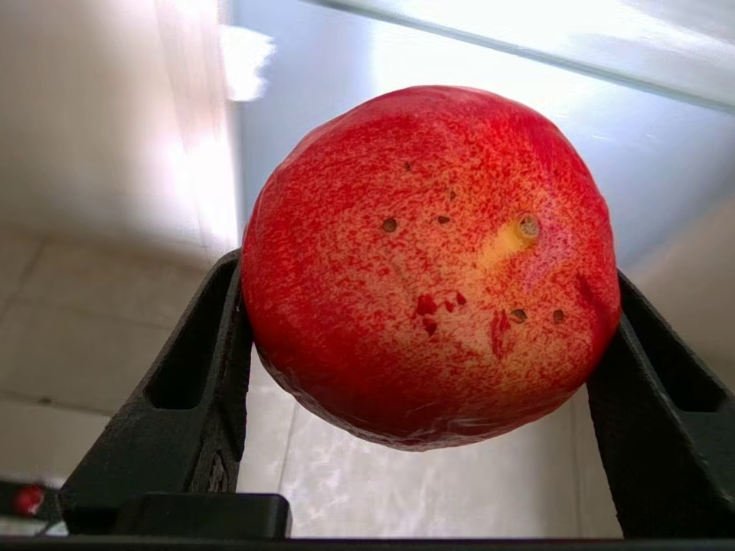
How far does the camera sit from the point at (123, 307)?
106.3 centimeters.
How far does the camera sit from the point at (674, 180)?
59.8 centimeters.
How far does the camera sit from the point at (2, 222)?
105.1 centimeters.
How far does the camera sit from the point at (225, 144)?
76.4 centimeters.
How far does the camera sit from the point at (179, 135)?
75.9 centimeters.
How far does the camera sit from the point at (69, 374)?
98.5 centimeters.
